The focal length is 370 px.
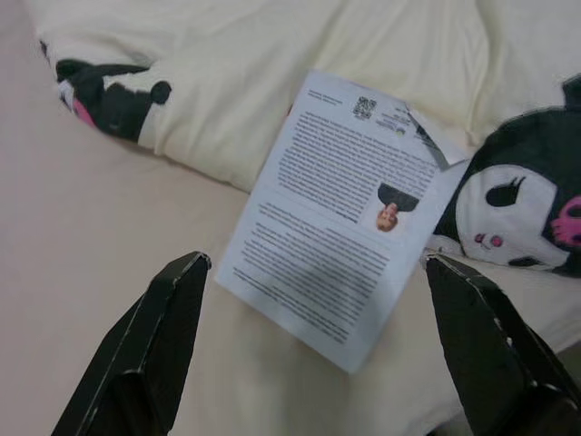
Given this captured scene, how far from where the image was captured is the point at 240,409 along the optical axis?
28.5 cm

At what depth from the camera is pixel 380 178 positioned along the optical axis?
28.3 centimetres

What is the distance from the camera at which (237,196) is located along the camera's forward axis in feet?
1.17

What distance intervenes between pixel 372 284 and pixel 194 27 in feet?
1.05

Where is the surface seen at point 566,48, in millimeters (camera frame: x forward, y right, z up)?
(253, 186, 114)

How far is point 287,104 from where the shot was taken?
315mm

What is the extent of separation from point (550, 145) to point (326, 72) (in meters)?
0.17

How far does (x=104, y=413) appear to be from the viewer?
62 millimetres

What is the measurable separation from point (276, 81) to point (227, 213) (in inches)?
4.99

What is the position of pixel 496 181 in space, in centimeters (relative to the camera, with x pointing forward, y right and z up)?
(26.4, 14.5, 2.5)

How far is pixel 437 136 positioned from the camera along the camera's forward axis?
0.27 meters

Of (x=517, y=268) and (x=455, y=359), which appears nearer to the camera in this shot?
(x=455, y=359)

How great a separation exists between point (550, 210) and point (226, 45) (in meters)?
0.29

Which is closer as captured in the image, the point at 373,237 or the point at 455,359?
the point at 455,359

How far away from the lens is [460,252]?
298 mm

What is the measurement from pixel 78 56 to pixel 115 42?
0.134 ft

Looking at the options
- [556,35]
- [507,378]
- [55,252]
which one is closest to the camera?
[507,378]

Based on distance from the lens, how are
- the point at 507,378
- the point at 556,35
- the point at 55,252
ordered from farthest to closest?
the point at 55,252, the point at 556,35, the point at 507,378

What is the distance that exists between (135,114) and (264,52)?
0.410ft

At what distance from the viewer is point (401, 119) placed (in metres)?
0.28

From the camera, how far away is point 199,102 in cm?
31.4

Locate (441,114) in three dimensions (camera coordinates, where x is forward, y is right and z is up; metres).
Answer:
(0.280, 0.112, 0.076)

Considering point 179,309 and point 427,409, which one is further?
point 427,409
